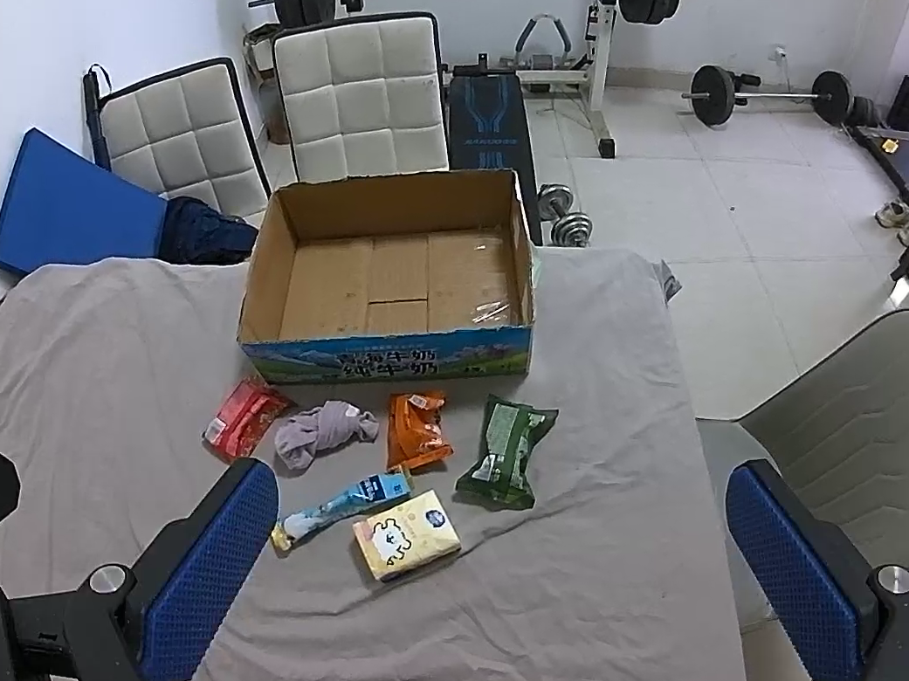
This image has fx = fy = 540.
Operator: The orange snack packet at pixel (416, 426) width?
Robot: Best guess: 7.8 cm.
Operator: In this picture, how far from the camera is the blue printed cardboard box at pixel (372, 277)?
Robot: Around 91.0 cm.
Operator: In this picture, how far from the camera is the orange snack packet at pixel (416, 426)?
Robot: It's roughly 73.5 cm from the lens.
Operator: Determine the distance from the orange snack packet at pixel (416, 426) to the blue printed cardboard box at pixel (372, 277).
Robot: approx 30.2 cm
